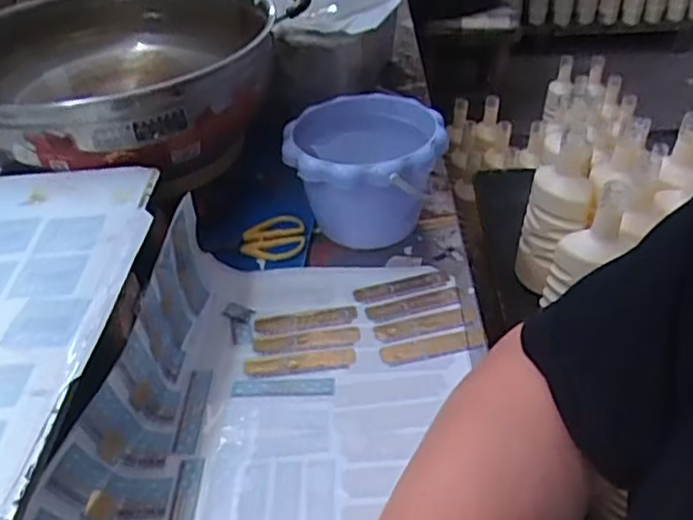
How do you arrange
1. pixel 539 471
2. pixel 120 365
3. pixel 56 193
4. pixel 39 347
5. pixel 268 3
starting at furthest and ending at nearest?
pixel 268 3 > pixel 56 193 > pixel 120 365 > pixel 39 347 > pixel 539 471

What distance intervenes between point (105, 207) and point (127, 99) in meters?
0.089

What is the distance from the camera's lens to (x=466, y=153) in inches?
58.51

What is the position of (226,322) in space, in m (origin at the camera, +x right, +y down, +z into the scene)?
(-0.109, 0.057, 0.604)

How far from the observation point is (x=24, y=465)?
351mm

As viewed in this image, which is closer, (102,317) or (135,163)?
(102,317)

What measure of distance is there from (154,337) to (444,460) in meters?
0.285

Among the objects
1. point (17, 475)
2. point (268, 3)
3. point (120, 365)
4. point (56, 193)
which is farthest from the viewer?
point (268, 3)

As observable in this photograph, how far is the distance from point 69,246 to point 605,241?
0.570 m

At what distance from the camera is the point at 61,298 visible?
0.445 metres

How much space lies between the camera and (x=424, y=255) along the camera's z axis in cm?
66.2

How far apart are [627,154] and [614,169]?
0.027 metres

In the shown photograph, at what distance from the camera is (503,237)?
1.193 metres

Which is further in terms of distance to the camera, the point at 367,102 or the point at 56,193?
the point at 367,102

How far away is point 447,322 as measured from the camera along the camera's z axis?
23.07 inches

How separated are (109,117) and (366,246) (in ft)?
0.887

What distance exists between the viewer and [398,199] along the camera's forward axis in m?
0.612

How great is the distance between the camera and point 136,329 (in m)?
0.484

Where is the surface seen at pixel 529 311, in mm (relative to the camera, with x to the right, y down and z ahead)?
(261, 73, 951)

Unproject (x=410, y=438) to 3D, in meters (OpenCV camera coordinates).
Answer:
(0.048, 0.133, 0.493)

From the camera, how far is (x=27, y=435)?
14.31 inches

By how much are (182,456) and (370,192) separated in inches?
10.66

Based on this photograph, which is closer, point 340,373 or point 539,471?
point 539,471
